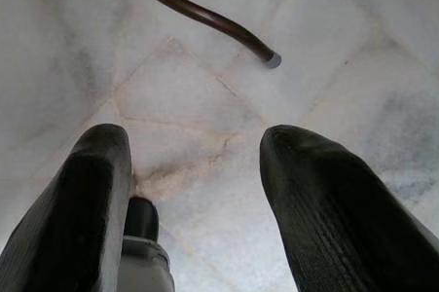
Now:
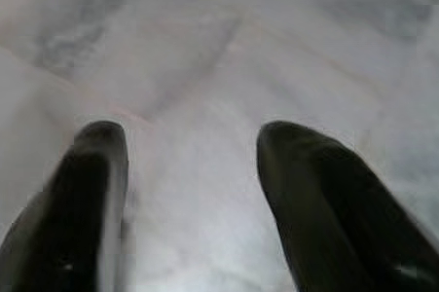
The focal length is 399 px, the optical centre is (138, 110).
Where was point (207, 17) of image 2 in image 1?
hidden
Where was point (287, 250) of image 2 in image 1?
on the gripper
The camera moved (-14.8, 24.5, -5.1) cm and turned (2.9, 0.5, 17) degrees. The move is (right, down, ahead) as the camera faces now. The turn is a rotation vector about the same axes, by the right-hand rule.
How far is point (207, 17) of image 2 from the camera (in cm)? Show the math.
In image 1: hidden, so can't triangulate
Depth by eye ≈ 70.8 cm
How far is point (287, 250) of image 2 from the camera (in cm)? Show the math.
In image 1: it moves with the camera, so can't triangulate
Depth by eye ≈ 8.4 cm
